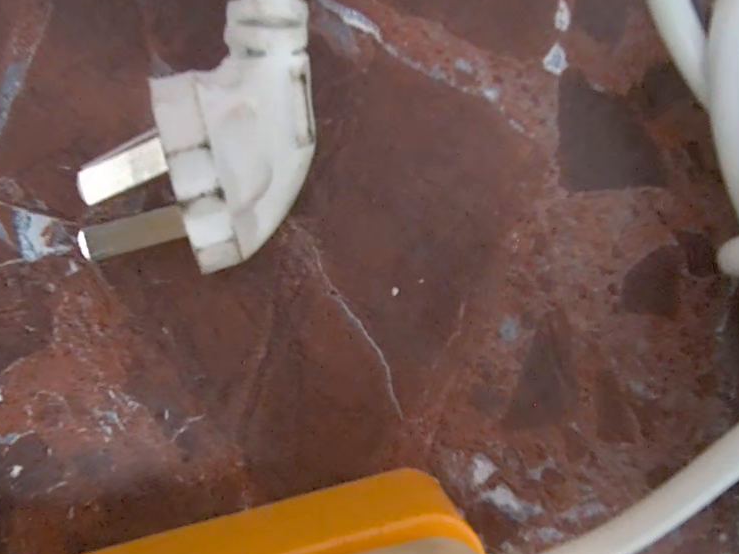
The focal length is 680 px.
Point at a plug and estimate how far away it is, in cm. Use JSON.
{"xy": [232, 139], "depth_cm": 11.7}
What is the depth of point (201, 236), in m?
0.12
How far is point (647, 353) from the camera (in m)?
0.16
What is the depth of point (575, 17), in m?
0.16
